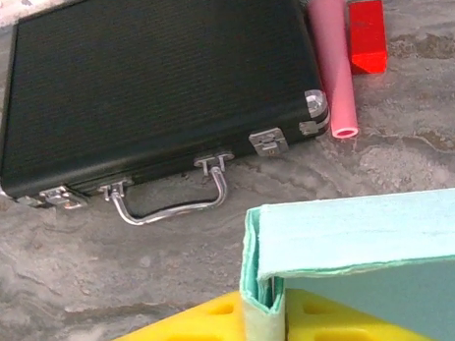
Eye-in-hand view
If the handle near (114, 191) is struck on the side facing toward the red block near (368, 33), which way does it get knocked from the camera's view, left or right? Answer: Left
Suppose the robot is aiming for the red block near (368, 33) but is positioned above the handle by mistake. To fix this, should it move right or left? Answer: Right
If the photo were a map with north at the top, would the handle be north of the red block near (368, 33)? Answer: No
